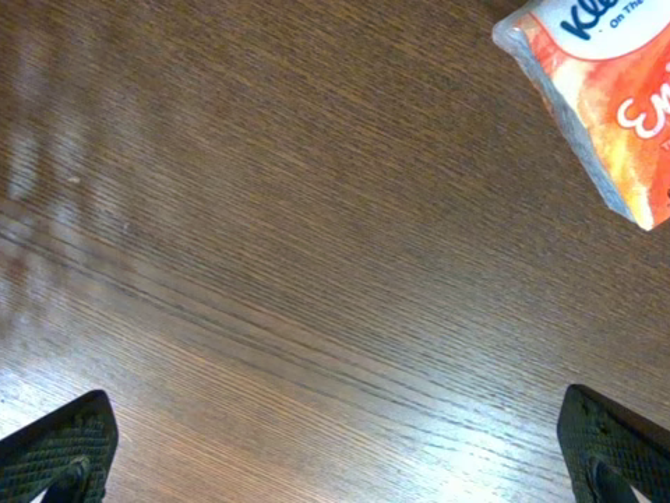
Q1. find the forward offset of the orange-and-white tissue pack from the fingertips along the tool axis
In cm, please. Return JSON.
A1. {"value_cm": 5.4}

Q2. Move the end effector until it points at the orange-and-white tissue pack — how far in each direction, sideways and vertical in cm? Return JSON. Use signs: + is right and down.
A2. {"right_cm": 8.2, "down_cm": -6.2}

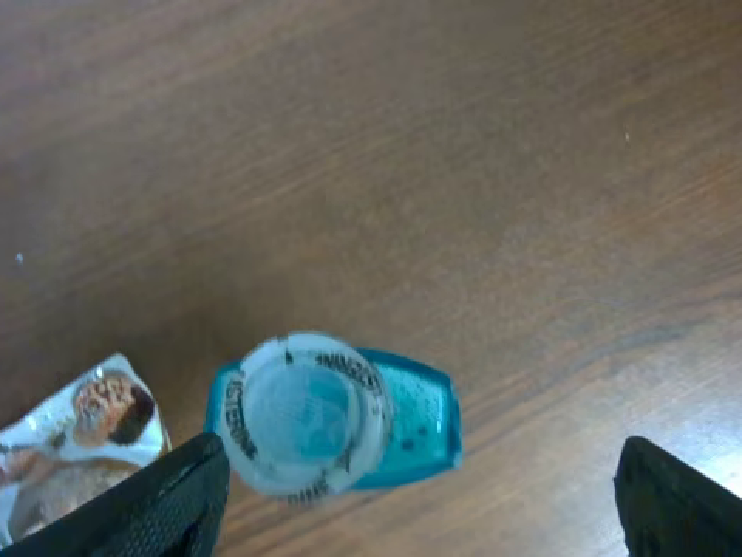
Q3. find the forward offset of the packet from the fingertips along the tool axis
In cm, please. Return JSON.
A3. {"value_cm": 10.5}

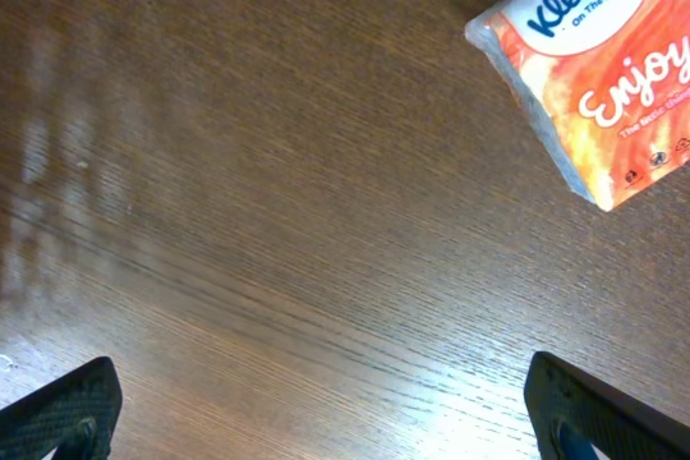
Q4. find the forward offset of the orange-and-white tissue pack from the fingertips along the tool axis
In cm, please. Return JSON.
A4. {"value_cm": 5.4}

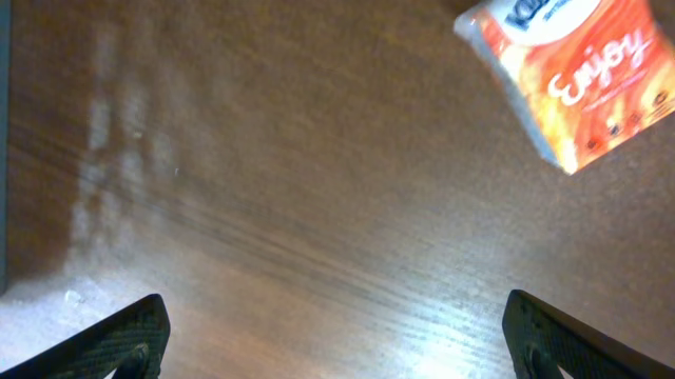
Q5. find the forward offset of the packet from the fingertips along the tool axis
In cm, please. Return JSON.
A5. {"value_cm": 5.4}

